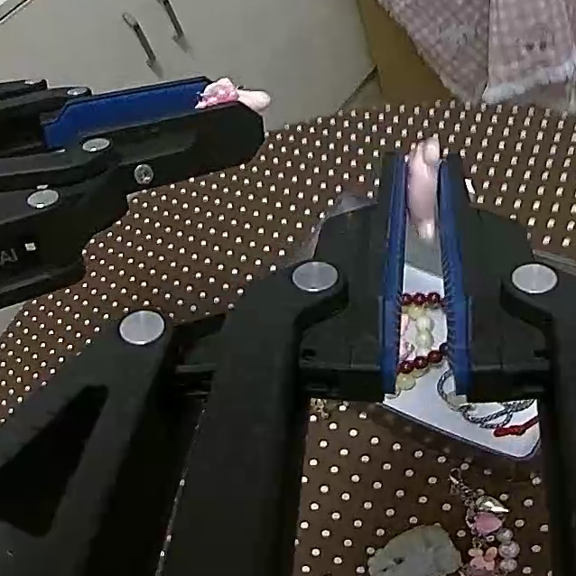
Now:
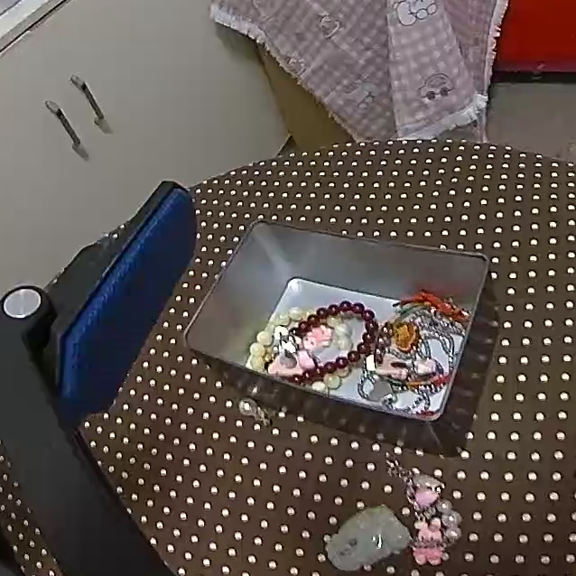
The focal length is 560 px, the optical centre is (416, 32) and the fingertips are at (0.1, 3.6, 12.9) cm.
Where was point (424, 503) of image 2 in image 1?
[484, 529]
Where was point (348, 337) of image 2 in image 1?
[429, 332]
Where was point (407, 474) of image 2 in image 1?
[470, 494]
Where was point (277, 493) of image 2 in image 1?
[324, 494]
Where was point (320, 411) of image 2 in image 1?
[386, 414]
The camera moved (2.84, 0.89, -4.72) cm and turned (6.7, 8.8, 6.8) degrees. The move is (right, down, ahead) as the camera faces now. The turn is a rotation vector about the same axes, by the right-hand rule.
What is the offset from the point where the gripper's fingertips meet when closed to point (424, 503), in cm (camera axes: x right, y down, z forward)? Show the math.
Match in image 1: (484, 529)
Lens distortion: too large to triangulate
Depth by eye ≈ 19.6 cm
Right of the camera ≈ 0.4 cm
Down from the camera ≈ 22.6 cm
Offset = (right, down, depth) − fingertips = (0.4, 22.6, 19.6) − (0.1, 3.6, 12.9) = (0.3, 19.0, 6.7) cm
If I closed now, would that point be between the fingertips? no
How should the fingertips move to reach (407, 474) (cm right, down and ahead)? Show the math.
Match in image 1: (470, 494)
Lens distortion: too large to triangulate
Depth by eye ≈ 21.9 cm
Right of the camera ≈ -0.5 cm
Down from the camera ≈ 22.6 cm
Offset = (right, down, depth) − fingertips = (-0.5, 22.6, 21.9) − (0.1, 3.6, 12.9) = (-0.6, 19.0, 9.0) cm
If I closed now, would that point be between the fingertips? no
